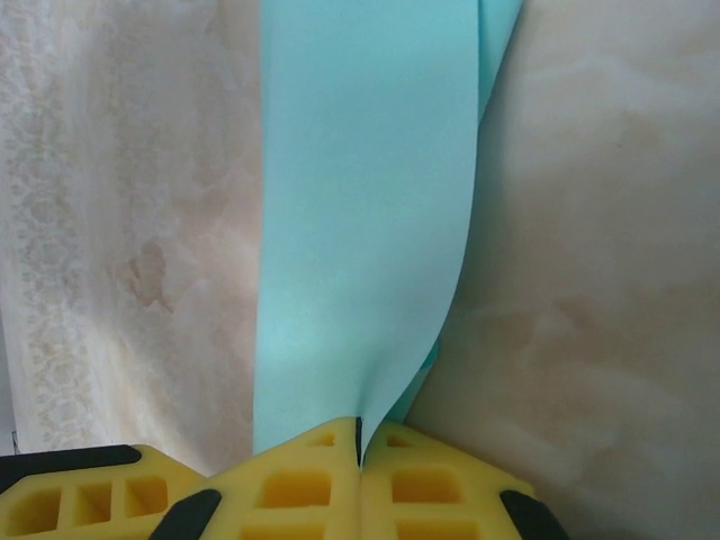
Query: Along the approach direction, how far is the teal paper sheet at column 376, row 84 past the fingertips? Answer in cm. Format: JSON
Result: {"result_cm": 1.6}
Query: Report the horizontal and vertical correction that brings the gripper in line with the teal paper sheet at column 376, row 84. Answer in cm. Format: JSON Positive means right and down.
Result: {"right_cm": 0.2, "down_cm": -6.9}
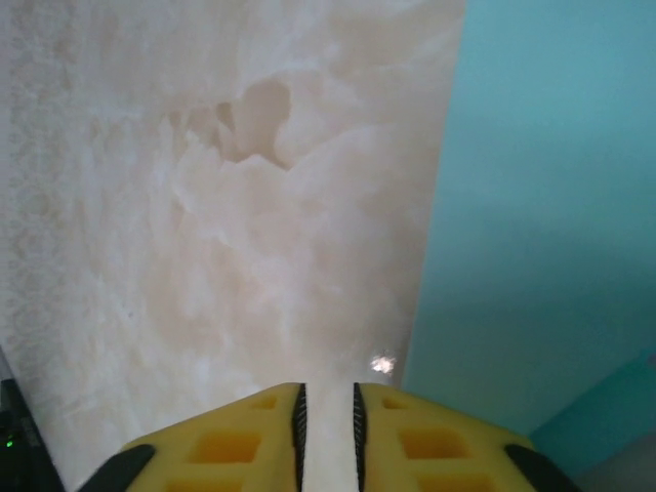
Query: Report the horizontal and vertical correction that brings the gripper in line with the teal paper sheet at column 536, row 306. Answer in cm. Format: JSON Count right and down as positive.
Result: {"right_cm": 3.8, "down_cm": -3.1}
